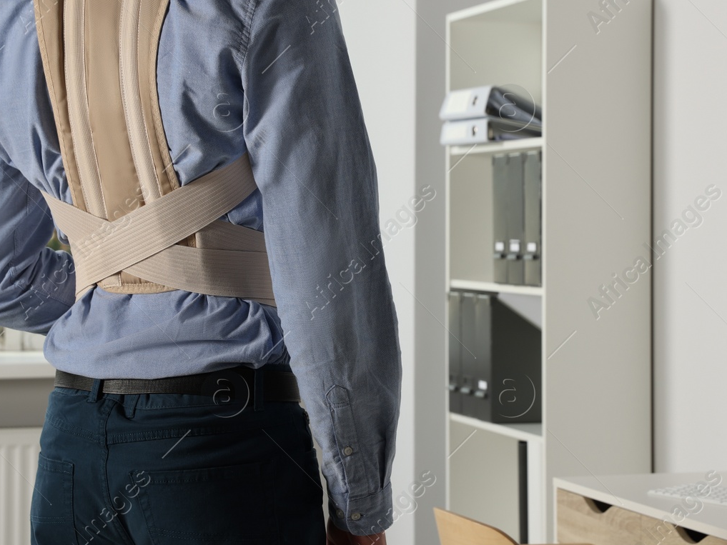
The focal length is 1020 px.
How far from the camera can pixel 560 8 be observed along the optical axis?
2473 mm

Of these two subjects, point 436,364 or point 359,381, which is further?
point 436,364

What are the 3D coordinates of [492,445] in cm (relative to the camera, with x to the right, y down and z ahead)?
(37, 49, 291)

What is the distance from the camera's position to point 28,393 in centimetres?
324

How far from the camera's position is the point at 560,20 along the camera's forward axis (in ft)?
8.11

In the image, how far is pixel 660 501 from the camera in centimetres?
181

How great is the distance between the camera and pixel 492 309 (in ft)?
8.72

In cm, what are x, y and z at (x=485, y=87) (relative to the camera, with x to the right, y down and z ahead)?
(32, -48, 264)

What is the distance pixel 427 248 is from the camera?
124 inches

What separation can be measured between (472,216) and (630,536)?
123 centimetres

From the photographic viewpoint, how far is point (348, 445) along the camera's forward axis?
955 millimetres

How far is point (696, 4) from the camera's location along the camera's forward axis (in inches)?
93.9

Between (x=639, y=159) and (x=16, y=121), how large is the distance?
184 centimetres

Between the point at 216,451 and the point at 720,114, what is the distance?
1.78 meters

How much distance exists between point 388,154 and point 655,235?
0.99 meters

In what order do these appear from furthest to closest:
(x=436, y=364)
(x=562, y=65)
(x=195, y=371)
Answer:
(x=436, y=364)
(x=562, y=65)
(x=195, y=371)

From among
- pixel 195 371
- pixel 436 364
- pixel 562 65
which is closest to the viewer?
pixel 195 371

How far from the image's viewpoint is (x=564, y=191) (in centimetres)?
247

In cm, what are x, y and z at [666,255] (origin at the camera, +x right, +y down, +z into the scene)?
(74, -4, 250)

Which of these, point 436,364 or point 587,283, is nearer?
point 587,283

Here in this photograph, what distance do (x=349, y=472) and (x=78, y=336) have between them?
288 mm

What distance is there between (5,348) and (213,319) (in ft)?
8.89

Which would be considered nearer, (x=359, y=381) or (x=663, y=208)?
(x=359, y=381)
